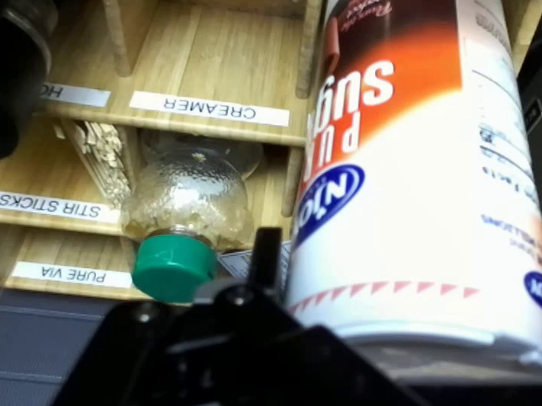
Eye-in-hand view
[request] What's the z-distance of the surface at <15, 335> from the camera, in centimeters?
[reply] 41.6 centimeters
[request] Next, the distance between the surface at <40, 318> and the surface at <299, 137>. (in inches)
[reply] 10.0 inches
